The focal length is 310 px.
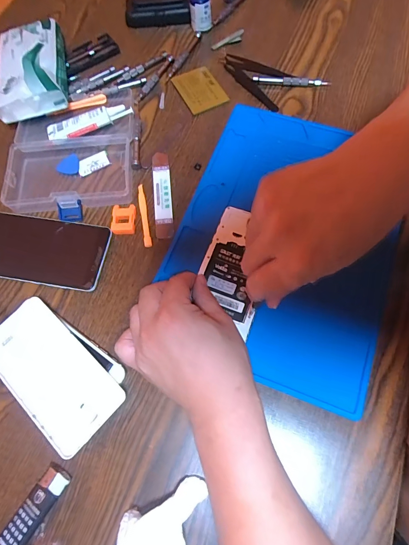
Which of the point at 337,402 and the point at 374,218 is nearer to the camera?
the point at 374,218

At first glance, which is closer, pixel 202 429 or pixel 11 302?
pixel 202 429

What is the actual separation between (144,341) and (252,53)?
439 millimetres

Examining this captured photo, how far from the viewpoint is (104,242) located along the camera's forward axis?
348mm

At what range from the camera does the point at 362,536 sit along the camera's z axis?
10.00 inches

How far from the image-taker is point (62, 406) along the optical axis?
28.9 cm

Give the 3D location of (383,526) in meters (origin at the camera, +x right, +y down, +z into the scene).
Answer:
(0.145, 0.206, 0.256)

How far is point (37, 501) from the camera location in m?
0.264

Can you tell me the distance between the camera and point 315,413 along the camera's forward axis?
29.2 cm

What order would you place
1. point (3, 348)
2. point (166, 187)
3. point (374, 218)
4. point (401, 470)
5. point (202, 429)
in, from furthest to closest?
point (166, 187) → point (3, 348) → point (401, 470) → point (202, 429) → point (374, 218)

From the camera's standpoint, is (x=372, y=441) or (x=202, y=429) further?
(x=372, y=441)

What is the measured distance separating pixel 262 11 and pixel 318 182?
440 mm

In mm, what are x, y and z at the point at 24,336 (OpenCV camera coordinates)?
(-180, 64, 313)

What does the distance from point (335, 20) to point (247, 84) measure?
0.614 feet

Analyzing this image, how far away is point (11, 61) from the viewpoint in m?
0.414

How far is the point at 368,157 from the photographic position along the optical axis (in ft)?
0.675

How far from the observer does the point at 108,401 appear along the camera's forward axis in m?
0.287

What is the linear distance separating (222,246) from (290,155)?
15.4 cm

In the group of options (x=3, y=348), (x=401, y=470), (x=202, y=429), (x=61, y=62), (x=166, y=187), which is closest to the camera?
(x=202, y=429)

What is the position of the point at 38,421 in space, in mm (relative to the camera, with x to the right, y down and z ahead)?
(-149, 133, 283)

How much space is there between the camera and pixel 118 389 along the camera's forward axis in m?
0.290

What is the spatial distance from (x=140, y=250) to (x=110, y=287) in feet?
0.173

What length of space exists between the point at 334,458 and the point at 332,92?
0.436m
